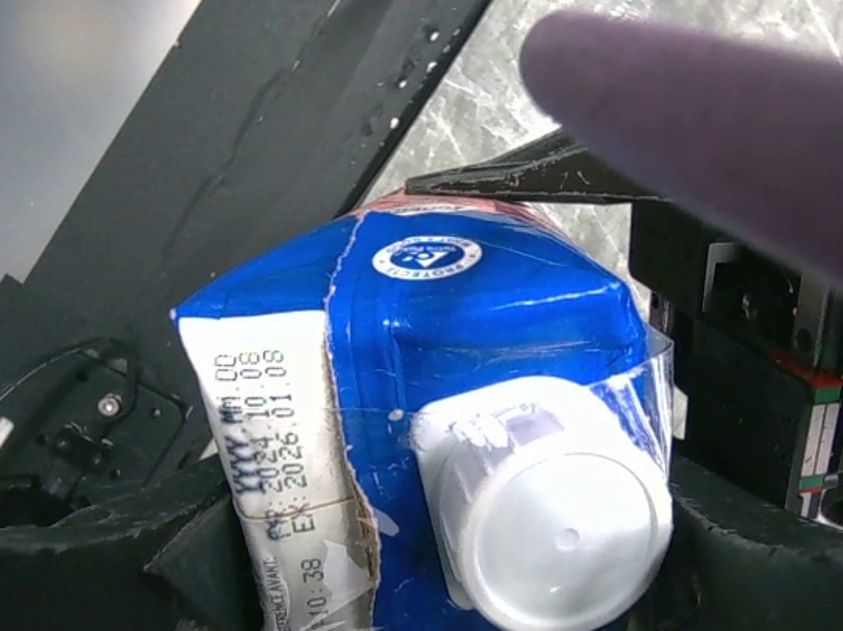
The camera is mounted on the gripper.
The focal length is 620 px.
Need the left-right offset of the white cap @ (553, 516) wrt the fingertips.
Right 1.4cm
